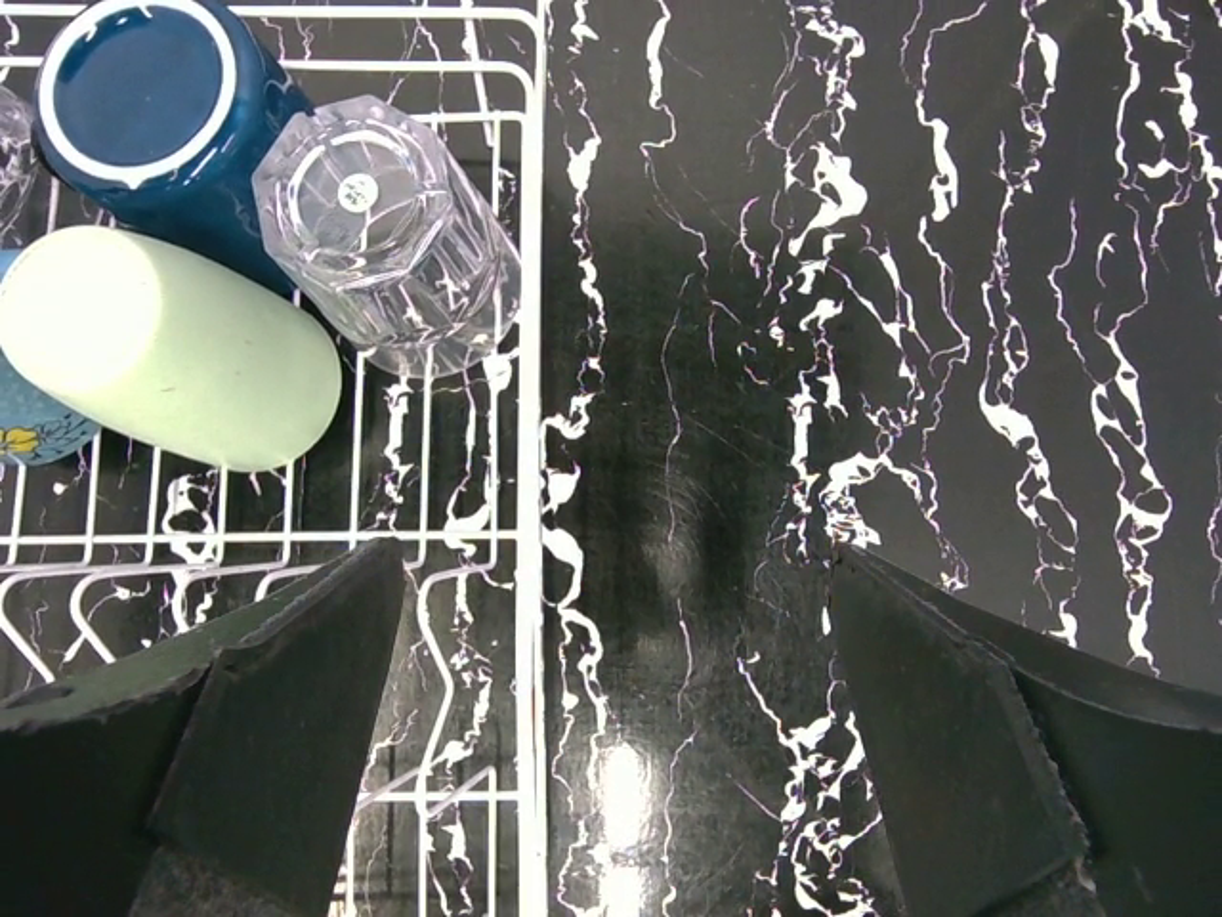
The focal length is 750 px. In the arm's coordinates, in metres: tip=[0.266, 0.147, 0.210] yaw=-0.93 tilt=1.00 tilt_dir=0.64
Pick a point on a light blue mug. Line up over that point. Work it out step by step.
Light blue mug: pixel (44, 430)
Spot straight below the gripper: (620, 563)
Error right in the picture ≈ -0.231 m
Error up in the picture ≈ 0.055 m
Picture right, in the arm's axes = (cos(yaw), sin(yaw)) = (cos(-0.93), sin(-0.93)) = (0.598, -0.802)
Picture up, in the arm's axes = (-sin(yaw), cos(yaw)) = (0.802, 0.598)
Move = error right × picture right + error up × picture up = -0.231 × (0.598, -0.802) + 0.055 × (0.802, 0.598) = (-0.094, 0.218) m
Target = tip + move = (0.266, 0.147) + (-0.094, 0.218) = (0.172, 0.365) m
Distance to move = √((-0.094)² + 0.218²) = 0.237 m
Lined up already (within 0.02 m)? 0.237 ≥ 0.02, so no
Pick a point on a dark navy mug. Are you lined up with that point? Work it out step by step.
Dark navy mug: pixel (163, 104)
Spot straight below the gripper: (620, 563)
Error right in the picture ≈ -0.153 m
Error up in the picture ≈ 0.158 m
Picture right, in the arm's axes = (cos(yaw), sin(yaw)) = (cos(-0.93), sin(-0.93)) = (0.598, -0.802)
Picture up, in the arm's axes = (-sin(yaw), cos(yaw)) = (0.802, 0.598)
Move = error right × picture right + error up × picture up = -0.153 × (0.598, -0.802) + 0.158 × (0.802, 0.598) = (0.035, 0.217) m
Target = tip + move = (0.266, 0.147) + (0.035, 0.217) = (0.301, 0.364) m
Distance to move = √(0.035² + 0.217²) = 0.220 m
Lined up (within 0.02 m)? 0.220 ≥ 0.02, so no
